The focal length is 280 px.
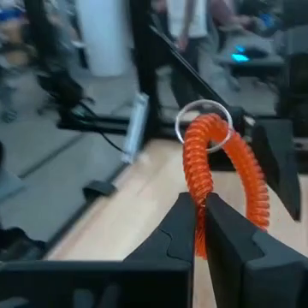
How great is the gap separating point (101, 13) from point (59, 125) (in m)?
3.42

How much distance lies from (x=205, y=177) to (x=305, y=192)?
388 mm

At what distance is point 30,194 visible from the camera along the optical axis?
5.599ft

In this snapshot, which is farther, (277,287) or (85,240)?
(85,240)

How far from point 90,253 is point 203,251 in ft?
1.00

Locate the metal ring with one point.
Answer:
[203,115]

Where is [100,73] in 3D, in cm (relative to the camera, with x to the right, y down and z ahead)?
(-77.0, -117.5, 411.3)

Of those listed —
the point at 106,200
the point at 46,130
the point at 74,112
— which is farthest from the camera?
the point at 46,130

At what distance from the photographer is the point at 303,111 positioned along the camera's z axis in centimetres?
21.1

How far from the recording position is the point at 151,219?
1.342ft

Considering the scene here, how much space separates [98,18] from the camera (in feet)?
12.06

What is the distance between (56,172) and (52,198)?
34.7 cm

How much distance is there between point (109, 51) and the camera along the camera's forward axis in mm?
3904

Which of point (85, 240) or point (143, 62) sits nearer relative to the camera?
point (85, 240)

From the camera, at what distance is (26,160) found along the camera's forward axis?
2.30 meters

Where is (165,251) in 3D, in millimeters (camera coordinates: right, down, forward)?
(3, 22, 63)

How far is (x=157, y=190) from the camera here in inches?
18.50

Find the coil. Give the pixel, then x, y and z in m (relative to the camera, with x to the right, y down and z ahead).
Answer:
[198, 190], at (0.017, 0.013, 0.102)

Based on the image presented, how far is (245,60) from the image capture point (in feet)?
3.17
